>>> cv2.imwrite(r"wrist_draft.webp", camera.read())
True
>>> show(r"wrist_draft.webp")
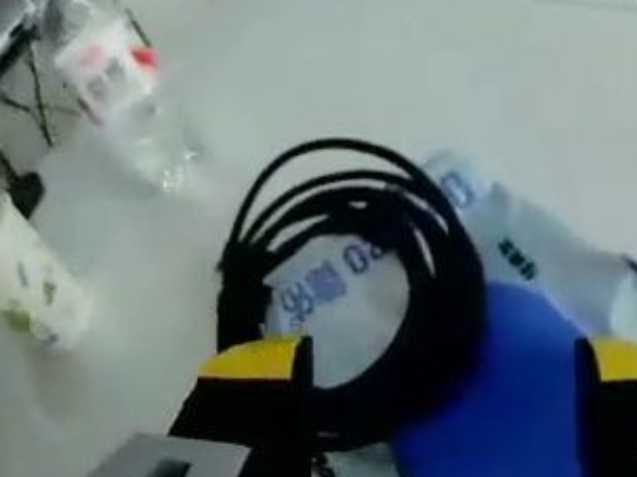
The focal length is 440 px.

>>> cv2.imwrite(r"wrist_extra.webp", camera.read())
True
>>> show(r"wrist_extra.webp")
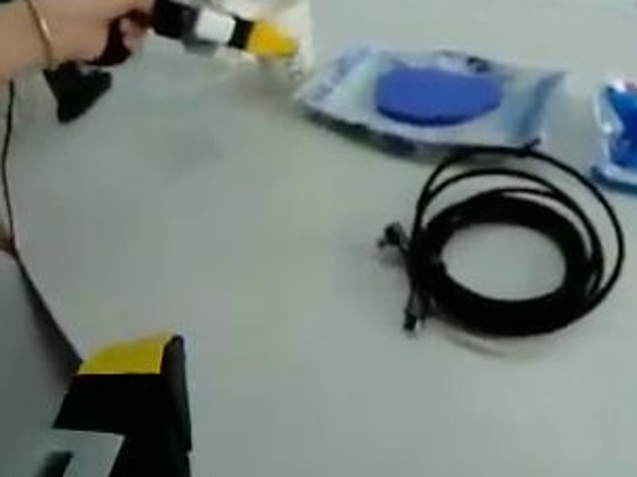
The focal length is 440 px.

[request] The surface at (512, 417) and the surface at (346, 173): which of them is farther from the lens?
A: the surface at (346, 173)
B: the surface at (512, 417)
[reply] A
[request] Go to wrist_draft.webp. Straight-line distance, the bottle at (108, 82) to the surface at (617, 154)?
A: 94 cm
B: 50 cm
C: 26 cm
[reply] C
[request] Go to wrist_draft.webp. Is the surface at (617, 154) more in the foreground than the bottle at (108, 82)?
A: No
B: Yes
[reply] B
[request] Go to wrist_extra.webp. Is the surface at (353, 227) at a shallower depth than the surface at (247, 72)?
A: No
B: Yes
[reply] B
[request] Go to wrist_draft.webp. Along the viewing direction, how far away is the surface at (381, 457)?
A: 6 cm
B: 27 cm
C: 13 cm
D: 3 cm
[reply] C
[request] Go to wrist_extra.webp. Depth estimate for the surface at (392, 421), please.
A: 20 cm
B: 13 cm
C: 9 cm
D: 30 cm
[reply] A
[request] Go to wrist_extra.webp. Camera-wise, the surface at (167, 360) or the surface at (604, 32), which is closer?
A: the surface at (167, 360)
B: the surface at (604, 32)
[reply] A
